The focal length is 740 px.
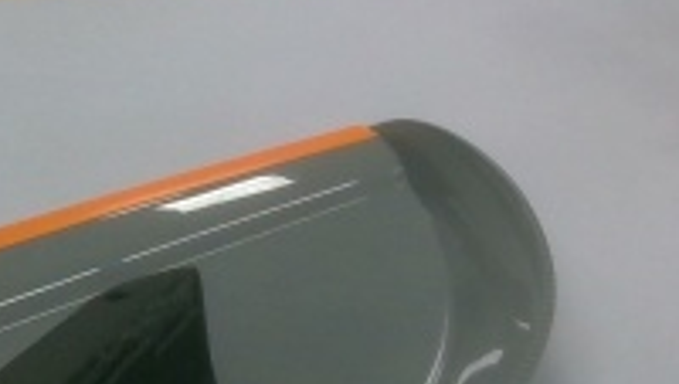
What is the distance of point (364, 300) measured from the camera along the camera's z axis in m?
0.212

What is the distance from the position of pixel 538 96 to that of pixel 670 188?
0.075 meters

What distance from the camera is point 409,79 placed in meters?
0.318

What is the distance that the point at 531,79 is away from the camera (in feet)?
1.056

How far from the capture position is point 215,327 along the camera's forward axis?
0.204 m

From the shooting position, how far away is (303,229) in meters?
0.234

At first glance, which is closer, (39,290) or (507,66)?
(39,290)

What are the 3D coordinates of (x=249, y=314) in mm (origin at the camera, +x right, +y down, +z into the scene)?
(-24, 34, 207)

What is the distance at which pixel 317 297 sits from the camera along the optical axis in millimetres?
213

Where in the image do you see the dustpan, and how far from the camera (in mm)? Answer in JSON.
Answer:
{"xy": [303, 338], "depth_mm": 200}

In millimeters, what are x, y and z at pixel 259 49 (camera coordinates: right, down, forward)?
(-33, -61, 336)

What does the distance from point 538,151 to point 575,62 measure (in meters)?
0.081

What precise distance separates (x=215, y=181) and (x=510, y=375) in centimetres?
11.7

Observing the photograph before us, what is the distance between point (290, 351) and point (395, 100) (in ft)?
0.455

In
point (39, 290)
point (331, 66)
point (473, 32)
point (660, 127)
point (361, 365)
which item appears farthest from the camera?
point (473, 32)

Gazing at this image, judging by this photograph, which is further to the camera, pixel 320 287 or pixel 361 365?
pixel 320 287

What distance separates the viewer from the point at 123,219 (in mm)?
236

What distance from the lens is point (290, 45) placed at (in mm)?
338
